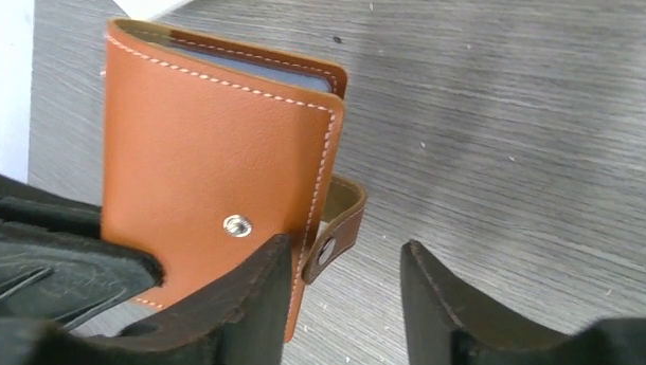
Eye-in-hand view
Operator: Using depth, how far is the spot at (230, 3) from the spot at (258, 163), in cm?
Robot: 21.0 cm
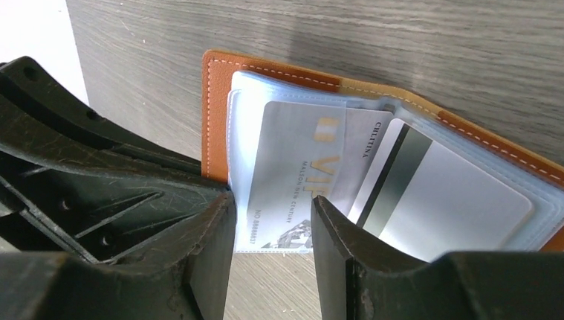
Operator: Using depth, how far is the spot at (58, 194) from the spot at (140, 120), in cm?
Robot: 24.4 cm
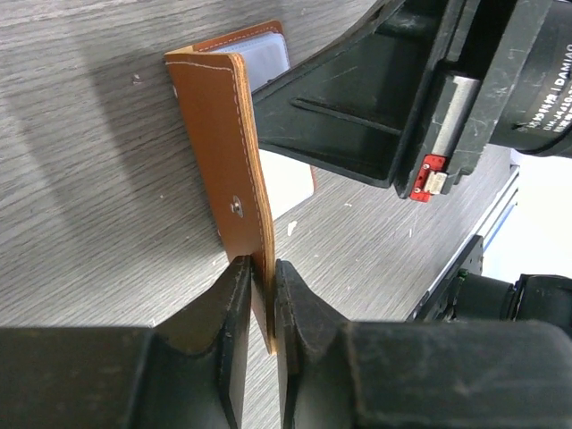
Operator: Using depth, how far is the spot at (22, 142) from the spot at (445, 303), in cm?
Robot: 46.7 cm
